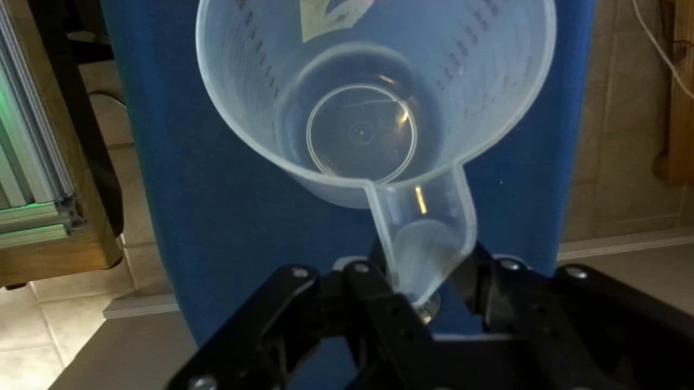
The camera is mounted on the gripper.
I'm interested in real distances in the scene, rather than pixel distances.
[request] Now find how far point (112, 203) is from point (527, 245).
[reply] 0.42 metres
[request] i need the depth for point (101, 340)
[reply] 1.03 metres
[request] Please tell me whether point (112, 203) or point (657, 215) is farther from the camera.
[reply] point (657, 215)
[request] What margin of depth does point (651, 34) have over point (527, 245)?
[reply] 0.92 metres
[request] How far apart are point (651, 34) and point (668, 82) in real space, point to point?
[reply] 0.18 metres
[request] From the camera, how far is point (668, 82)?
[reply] 1.32 metres
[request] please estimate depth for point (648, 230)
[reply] 1.47 metres
